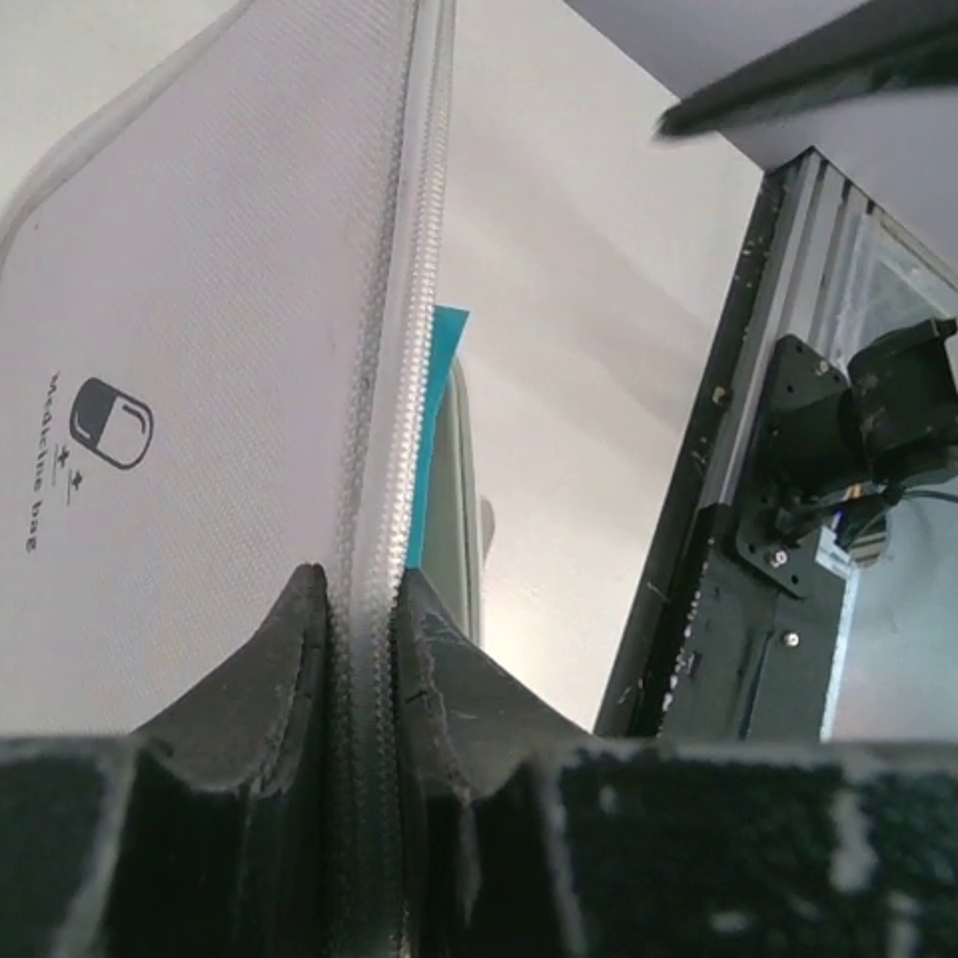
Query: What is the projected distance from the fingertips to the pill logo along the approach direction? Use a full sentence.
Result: Along where the gripper points, the separation between its tips and the pill logo is 0.079 m.
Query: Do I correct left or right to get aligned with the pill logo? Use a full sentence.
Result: To reach the pill logo, the hand has to go left.
